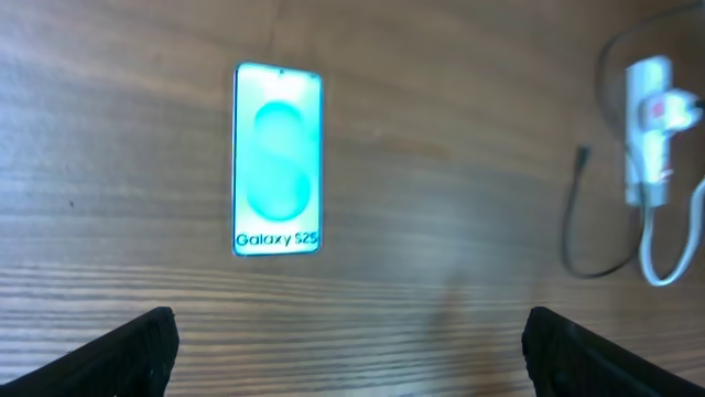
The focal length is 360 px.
The point at (336, 42) or the point at (669, 267), which one's closer?
point at (336, 42)
Which is nearer to the camera, would you say: the point at (301, 65) or the point at (66, 150)?
point at (66, 150)
Could you work out the distance between the point at (169, 34) and the point at (301, 65) in cm?
9.8
Estimate, in the real 3D scene, the distance from the point at (205, 311) to the point at (336, 42). [cm]
24.1
I'd like the distance from the camera to the point at (169, 34). [cm]
25.1
Now determine: the point at (205, 311) or the point at (628, 376), which is farther from the camera?
point at (205, 311)
Tell me the distance between the point at (66, 150) and the point at (669, 267). [cm]
76.2
